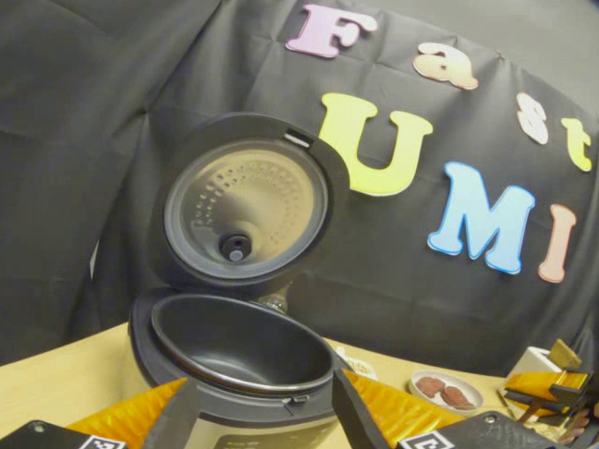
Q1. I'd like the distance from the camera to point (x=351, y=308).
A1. approx. 33.5 inches

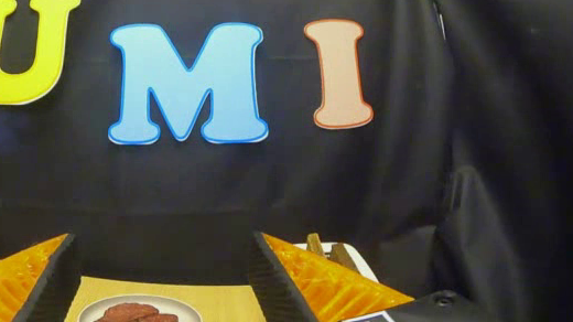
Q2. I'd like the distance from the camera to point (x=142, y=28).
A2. approx. 26.2 inches

